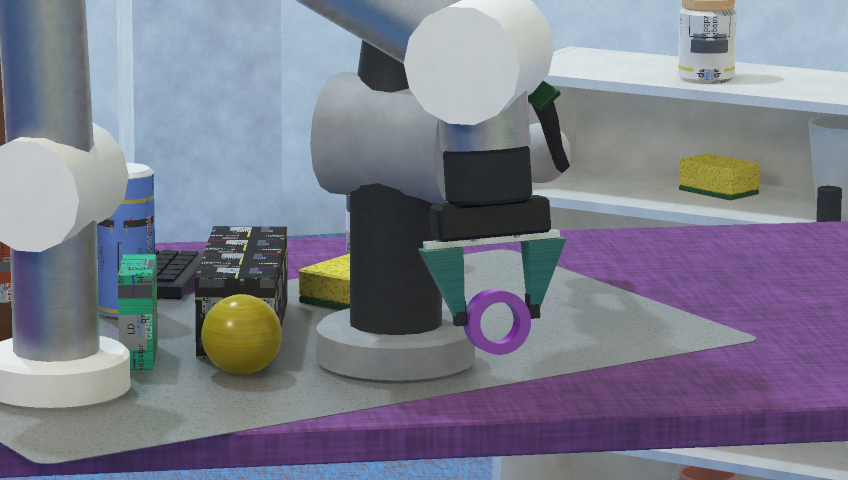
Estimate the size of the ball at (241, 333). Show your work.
Actual size ≈ 6.5 cm
Opposite edges: (213, 362), (269, 306)
Size in the image = √((269 - 213)² + (362 - 306)²) = 79 px
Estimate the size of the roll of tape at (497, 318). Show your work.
Actual size ≈ 4.8 cm
Opposite edges: (493, 353), (502, 290)
Size in the image = √((502 - 493)² + (353 - 290)²) = 64 px
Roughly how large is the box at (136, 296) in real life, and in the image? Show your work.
Actual size ≈ 10.3 cm
Opposite edges: (136, 254), (138, 369)
Size in the image = √((138 - 136)² + (369 - 254)²) = 115 px
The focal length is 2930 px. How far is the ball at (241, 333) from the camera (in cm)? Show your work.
Distance from the camera = focal length · actual size / size in the image = 2930 · 6.5 / 79 = 241.1 cm
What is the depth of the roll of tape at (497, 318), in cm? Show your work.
Distance from the camera = focal length · actual size / size in the image = 2930 · 4.8 / 64 = 219.8 cm
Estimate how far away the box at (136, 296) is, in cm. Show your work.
Distance from the camera = focal length · actual size / size in the image = 2930 · 10.3 / 115 = 262.4 cm
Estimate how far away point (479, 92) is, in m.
2.192
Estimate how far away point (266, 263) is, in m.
2.521
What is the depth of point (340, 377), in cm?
243.6
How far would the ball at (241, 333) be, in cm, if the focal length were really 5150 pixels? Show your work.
Distance from the camera = focal length · actual size / size in the image = 5150 · 6.5 / 79 = 423.7 cm
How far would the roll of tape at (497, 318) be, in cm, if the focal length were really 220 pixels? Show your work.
Distance from the camera = focal length · actual size / size in the image = 220 · 4.8 / 64 = 16.5 cm
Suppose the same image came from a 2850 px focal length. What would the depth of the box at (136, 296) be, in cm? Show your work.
Distance from the camera = focal length · actual size / size in the image = 2850 · 10.3 / 115 = 255.3 cm
